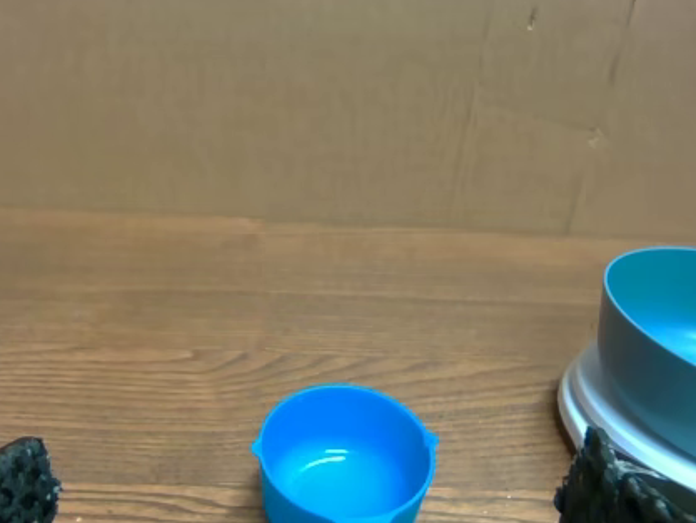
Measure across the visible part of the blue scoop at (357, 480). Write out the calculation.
Actual size ≈ 8.2 cm
Opposite edges: (254, 443), (420, 503)
Apparent size = √((420 − 254)² + (503 − 443)²) = 177 px
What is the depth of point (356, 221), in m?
0.632
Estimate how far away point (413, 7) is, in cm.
52.6
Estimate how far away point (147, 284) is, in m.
0.482
